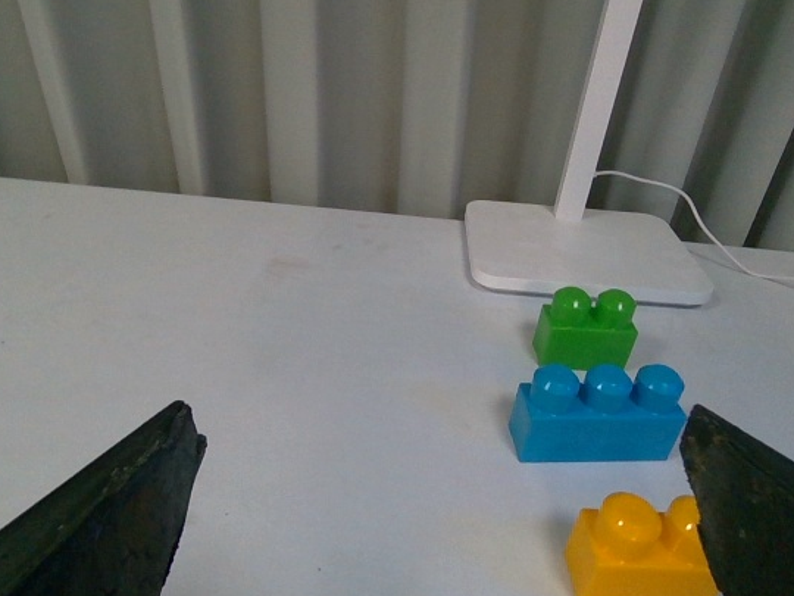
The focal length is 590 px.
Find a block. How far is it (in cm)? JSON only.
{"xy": [606, 417], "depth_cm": 33.1}
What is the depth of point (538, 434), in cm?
33.6
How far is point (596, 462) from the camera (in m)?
0.35
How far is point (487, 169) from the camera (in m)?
0.65
